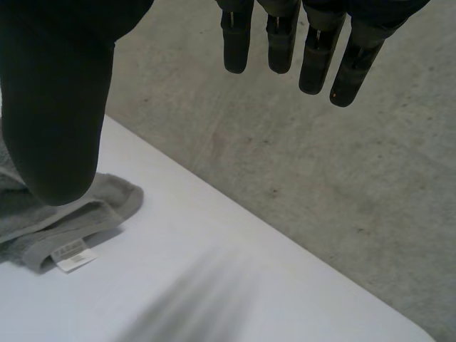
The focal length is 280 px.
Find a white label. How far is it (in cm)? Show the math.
Pixel: (73, 254)
Opposite edges: (67, 243), (79, 267)
Span in pixels = sqrt((79 - 67)^2 + (267 - 243)^2) = 27 px
Physical span ≈ 3.1 cm
Distance from the camera = focal length * physical span / span in pixels = 280 * 3.1 / 27 = 32.1 cm
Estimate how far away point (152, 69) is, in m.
0.740
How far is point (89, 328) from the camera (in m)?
0.265
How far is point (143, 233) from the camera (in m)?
0.428
